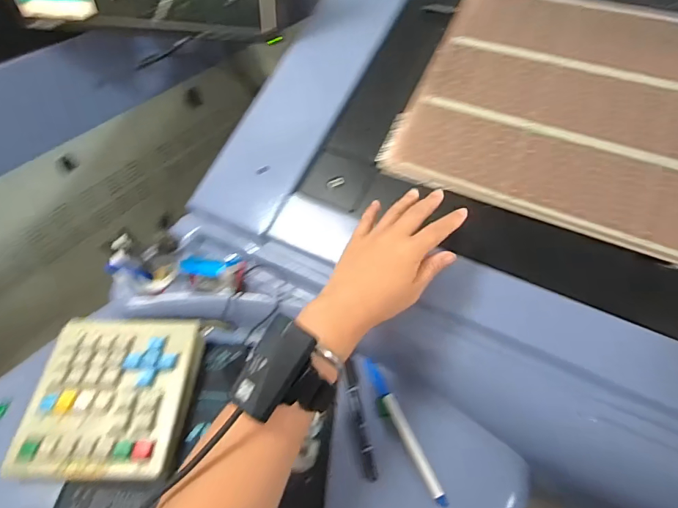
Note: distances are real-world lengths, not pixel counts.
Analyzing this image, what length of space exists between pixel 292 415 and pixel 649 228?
41.2cm

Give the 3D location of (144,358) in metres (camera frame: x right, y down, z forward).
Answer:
(-0.215, 0.115, 0.465)

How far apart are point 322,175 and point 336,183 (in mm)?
23

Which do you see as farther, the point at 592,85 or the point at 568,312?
the point at 592,85

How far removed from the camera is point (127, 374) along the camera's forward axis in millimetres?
454

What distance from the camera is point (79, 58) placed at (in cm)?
71.5

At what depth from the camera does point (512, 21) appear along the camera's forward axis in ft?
1.79

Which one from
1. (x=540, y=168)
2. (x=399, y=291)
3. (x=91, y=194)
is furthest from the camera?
(x=91, y=194)

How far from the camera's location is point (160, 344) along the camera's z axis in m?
0.47

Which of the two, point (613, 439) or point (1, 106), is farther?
point (1, 106)

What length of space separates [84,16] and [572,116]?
68.0 centimetres

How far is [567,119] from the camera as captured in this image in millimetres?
498

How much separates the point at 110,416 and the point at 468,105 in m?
0.55

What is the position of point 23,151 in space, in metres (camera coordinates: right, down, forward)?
(-0.573, -0.186, 0.765)

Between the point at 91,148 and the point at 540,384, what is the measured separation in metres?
0.90

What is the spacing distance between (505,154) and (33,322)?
98.6 centimetres

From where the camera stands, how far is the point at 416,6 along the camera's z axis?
0.60 m

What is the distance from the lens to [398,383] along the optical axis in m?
0.46

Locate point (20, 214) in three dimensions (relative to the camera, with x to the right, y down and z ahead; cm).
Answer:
(-60.9, -7.5, 80.6)

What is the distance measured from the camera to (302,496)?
1.342 feet

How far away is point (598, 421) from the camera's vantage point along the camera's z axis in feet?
1.29

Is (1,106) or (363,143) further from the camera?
(1,106)

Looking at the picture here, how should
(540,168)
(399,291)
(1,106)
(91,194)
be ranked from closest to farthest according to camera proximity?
(399,291) < (540,168) < (1,106) < (91,194)
